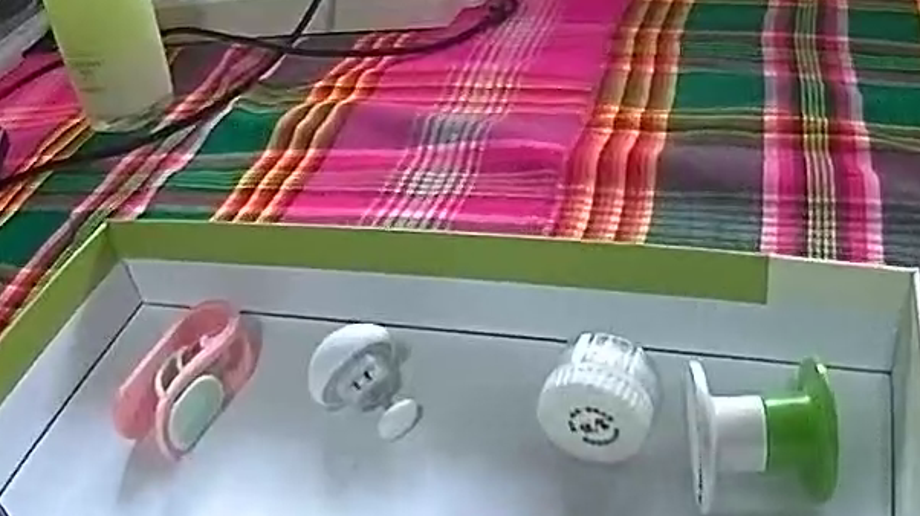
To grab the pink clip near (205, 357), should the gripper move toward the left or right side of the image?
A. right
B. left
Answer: B. left
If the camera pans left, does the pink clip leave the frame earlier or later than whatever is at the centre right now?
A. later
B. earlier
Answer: A. later
